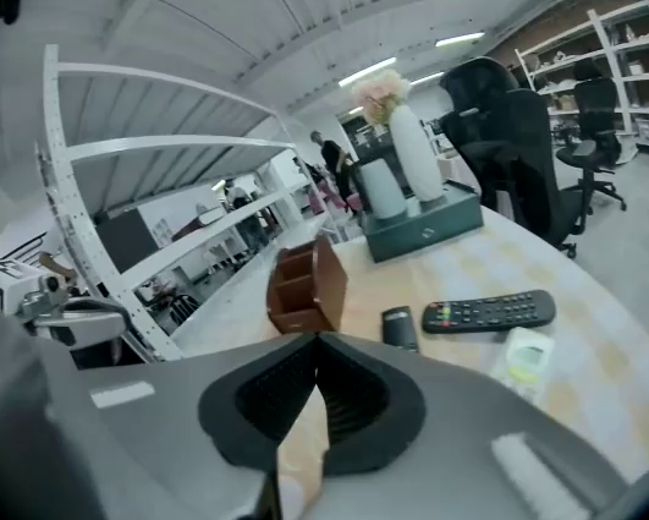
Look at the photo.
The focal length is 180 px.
If you measured straight from the spot at pixel (285, 240) to the spot at pixel (165, 234) with a ruler, what would you get?
3.70 m
If you measured straight from the spot at pixel (153, 208) to the spot at pixel (287, 209) with a ruler, what would you get?
3.64 m
If you measured straight from the spot at pixel (174, 204) to the spot at pixel (198, 310) with a ruler, what would you get?
3.79 m
Which is the far one, the spot at pixel (153, 208) or the spot at pixel (285, 240)?
The spot at pixel (153, 208)
Compare the depth of the spot at pixel (157, 170) and the spot at pixel (198, 310). Which is farther?
The spot at pixel (198, 310)
What's farther from the viewpoint: the spot at pixel (287, 209) or the spot at pixel (165, 234)?
The spot at pixel (165, 234)
